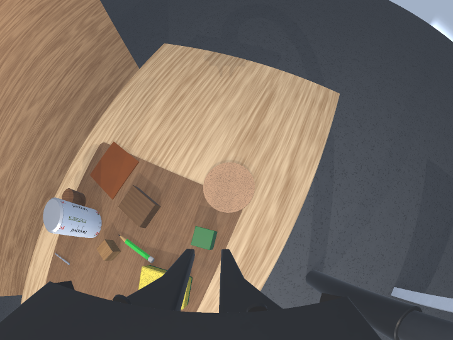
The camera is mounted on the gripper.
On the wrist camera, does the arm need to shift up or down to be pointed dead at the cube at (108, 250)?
down
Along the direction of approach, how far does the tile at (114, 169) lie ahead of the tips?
around 0.318 meters
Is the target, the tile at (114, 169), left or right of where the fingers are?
left
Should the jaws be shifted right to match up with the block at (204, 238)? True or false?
false
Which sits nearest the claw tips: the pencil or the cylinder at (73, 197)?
the pencil
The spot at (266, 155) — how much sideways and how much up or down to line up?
right 0.089 meters; up 0.044 meters
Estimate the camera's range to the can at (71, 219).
around 0.290 meters
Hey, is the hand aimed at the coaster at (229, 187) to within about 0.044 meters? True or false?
true
